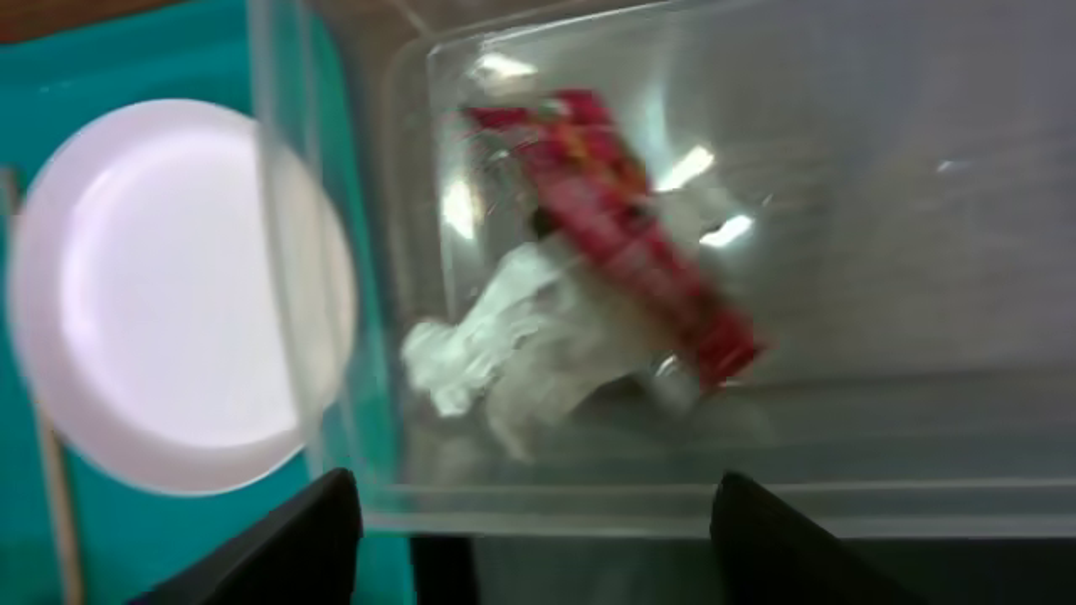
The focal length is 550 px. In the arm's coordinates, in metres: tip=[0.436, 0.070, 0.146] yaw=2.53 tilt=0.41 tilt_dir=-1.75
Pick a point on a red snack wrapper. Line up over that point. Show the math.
Red snack wrapper: pixel (622, 227)
Going straight down, the gripper lands at: (581, 389)
Gap right in the image ≈ 0.013 m
Gap up in the image ≈ 0.053 m
Image right, in the arm's axes = (cos(yaw), sin(yaw)) = (cos(2.53), sin(2.53)) = (-0.819, 0.574)
Image up, in the arm's axes = (-sin(yaw), cos(yaw)) = (-0.574, -0.819)
Move = gap right × image right + gap up × image up = 0.013 × (-0.819, 0.574) + 0.053 × (-0.574, -0.819) = (-0.041, -0.036) m
New position = tip + move = (0.436, 0.070) + (-0.041, -0.036) = (0.395, 0.034) m
Distance to move = √((-0.041)² + (-0.036)²) = 0.055 m
Lined up before the move (within 0.02 m)? 0.055 ≥ 0.02, so no
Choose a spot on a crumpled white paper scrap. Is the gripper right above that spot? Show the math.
Crumpled white paper scrap: pixel (506, 360)
Going straight down, the gripper lands at: (581, 389)
Gap right in the image ≈ -0.026 m
Gap up in the image ≈ 0.009 m
Image right, in the arm's axes = (cos(yaw), sin(yaw)) = (cos(2.53), sin(2.53)) = (-0.819, 0.574)
Image up, in the arm's axes = (-sin(yaw), cos(yaw)) = (-0.574, -0.819)
Move = gap right × image right + gap up × image up = -0.026 × (-0.819, 0.574) + 0.009 × (-0.574, -0.819) = (0.016, -0.022) m
New position = tip + move = (0.436, 0.070) + (0.016, -0.022) = (0.452, 0.048) m
Distance to move = √(0.016² + (-0.022)²) = 0.027 m
Lined up (within 0.02 m)? 0.027 ≥ 0.02, so no
